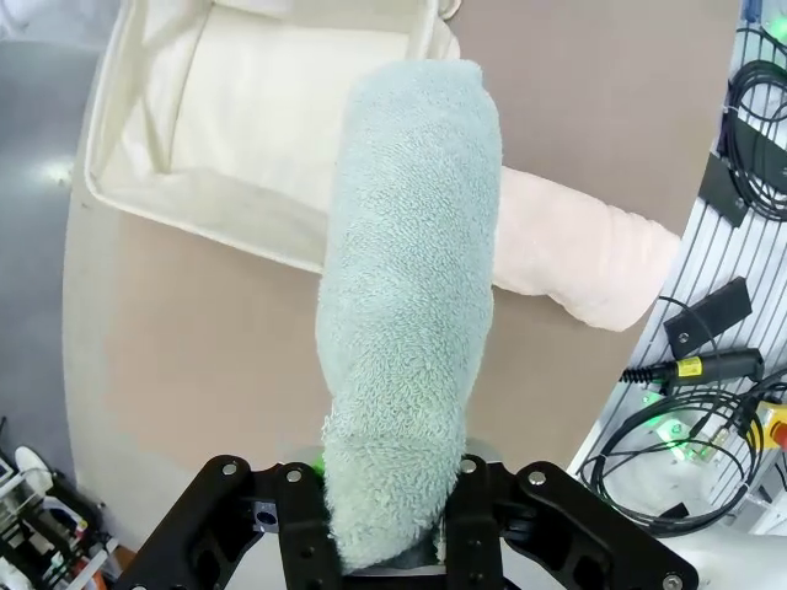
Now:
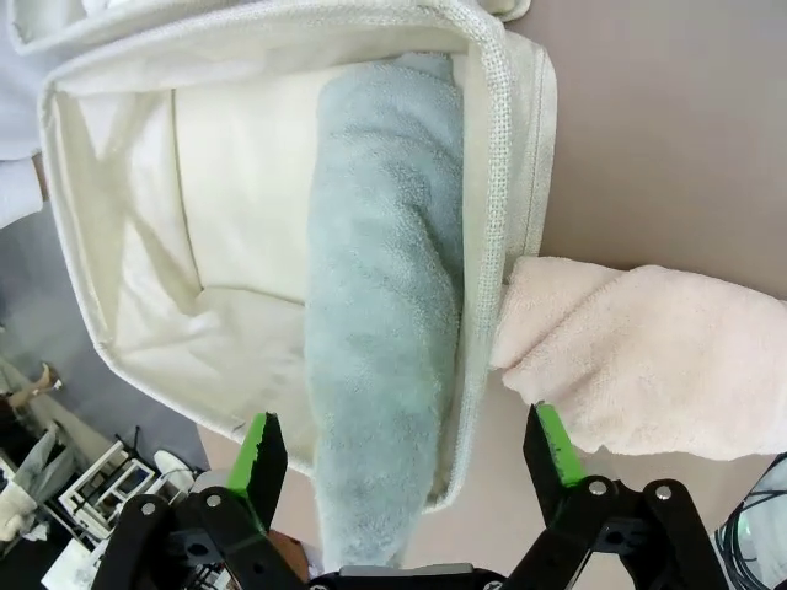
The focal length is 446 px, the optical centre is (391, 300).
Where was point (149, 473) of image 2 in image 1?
[7, 471]
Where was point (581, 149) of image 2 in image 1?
hidden
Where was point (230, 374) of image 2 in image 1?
[196, 205]
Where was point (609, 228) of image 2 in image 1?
hidden
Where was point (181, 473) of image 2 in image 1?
[40, 473]
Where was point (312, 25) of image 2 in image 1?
out of view
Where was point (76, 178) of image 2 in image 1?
[126, 45]
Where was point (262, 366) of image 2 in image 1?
[221, 207]
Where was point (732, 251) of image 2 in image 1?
[565, 177]
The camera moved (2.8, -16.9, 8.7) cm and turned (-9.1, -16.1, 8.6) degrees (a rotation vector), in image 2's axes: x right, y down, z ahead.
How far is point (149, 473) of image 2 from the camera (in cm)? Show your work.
In image 1: (7, 471)
Lens distortion: too large to triangulate
Depth by eye ≈ 275.7 cm
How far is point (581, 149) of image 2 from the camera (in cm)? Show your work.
In image 1: hidden, so can't triangulate
Depth by eye ≈ 22.5 cm
